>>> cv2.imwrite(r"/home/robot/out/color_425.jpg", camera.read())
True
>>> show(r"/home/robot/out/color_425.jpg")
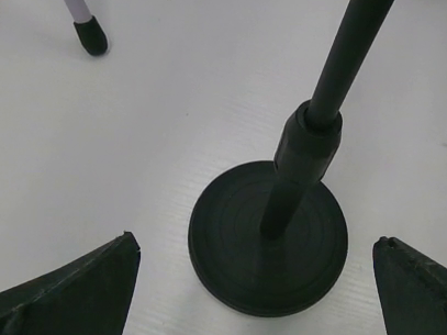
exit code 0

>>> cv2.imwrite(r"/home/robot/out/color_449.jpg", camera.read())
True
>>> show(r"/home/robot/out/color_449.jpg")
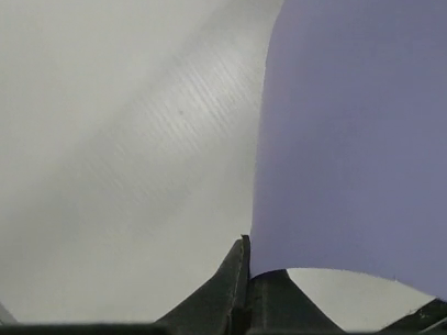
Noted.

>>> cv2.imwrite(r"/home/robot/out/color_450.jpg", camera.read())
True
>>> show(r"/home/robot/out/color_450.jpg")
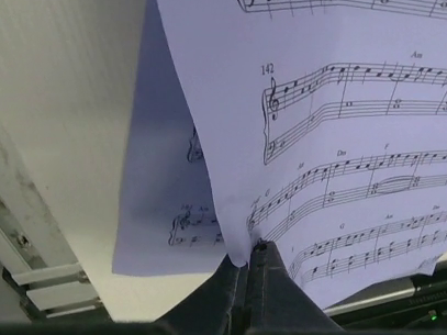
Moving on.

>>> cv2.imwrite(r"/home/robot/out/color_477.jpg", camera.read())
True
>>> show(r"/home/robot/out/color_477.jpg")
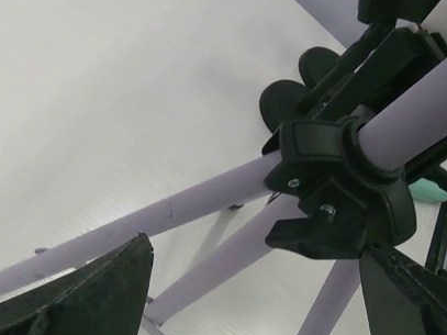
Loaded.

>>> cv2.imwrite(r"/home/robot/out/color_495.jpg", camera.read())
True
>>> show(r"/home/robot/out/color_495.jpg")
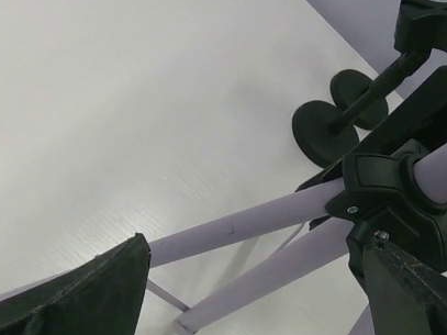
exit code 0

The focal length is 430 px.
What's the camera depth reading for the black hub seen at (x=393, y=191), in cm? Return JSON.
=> {"result_cm": 16.0}
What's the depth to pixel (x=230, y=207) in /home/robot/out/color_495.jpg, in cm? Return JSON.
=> {"result_cm": 48.2}
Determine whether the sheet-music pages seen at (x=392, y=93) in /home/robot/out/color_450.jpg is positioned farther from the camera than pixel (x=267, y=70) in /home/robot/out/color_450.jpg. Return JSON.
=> {"result": true}
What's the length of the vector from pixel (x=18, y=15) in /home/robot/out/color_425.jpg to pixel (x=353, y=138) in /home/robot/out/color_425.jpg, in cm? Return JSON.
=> {"result_cm": 29.4}
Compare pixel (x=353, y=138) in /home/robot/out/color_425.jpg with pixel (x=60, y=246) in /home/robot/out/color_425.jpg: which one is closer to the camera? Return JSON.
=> {"result": "pixel (x=60, y=246) in /home/robot/out/color_425.jpg"}
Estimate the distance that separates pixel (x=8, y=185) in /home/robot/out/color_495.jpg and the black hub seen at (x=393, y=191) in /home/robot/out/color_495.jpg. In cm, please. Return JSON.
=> {"result_cm": 34.5}
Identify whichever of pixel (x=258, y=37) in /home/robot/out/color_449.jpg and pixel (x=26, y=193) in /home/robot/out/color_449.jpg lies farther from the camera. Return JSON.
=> {"result": "pixel (x=26, y=193) in /home/robot/out/color_449.jpg"}
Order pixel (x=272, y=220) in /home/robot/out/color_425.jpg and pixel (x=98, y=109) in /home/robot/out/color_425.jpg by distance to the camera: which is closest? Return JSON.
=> {"result": "pixel (x=272, y=220) in /home/robot/out/color_425.jpg"}
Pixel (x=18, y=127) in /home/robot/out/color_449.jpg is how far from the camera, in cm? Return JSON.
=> {"result_cm": 38.1}
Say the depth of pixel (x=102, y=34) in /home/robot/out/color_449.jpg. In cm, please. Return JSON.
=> {"result_cm": 35.5}
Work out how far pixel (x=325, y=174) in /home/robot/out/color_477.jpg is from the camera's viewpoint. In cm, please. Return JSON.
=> {"result_cm": 14.4}
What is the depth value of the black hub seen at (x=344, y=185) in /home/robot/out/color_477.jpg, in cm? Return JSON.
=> {"result_cm": 14.2}
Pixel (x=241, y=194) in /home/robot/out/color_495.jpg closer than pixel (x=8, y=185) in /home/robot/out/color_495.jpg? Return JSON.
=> {"result": false}
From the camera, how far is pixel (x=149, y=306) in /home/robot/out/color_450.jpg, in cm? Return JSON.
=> {"result_cm": 25.3}
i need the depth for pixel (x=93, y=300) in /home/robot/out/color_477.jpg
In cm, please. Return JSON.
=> {"result_cm": 10.3}
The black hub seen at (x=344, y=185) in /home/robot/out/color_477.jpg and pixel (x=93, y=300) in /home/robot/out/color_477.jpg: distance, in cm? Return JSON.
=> {"result_cm": 8.5}
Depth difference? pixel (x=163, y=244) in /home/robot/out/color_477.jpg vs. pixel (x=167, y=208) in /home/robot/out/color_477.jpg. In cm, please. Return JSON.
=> {"result_cm": 24.5}
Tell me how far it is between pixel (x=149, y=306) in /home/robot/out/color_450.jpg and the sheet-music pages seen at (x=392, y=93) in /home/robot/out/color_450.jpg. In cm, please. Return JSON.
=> {"result_cm": 18.0}
